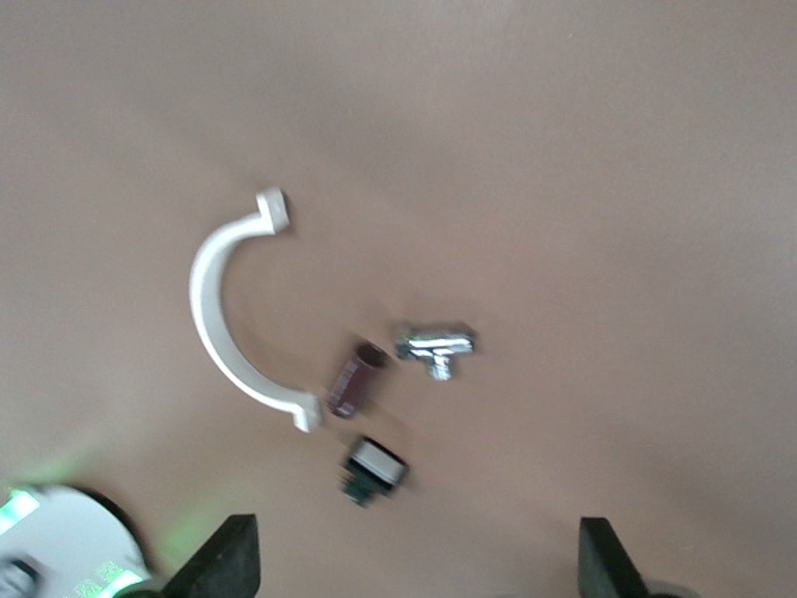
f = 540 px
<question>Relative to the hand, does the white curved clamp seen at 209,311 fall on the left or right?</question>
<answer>left</answer>
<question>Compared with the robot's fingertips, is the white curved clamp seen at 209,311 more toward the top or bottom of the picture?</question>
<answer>top</answer>
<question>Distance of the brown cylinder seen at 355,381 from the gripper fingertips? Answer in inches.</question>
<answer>11.0 inches</answer>
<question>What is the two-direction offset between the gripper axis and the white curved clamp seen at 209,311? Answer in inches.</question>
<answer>left by 7.7 inches, then up by 2.4 inches</answer>
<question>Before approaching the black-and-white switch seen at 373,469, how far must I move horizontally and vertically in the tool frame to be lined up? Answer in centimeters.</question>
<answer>left by 5.7 centimeters, then down by 7.1 centimeters</answer>
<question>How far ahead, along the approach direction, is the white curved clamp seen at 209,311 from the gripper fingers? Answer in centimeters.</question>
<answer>30.1 centimeters</answer>
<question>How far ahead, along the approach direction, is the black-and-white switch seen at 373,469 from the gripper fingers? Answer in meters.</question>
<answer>0.289 meters</answer>
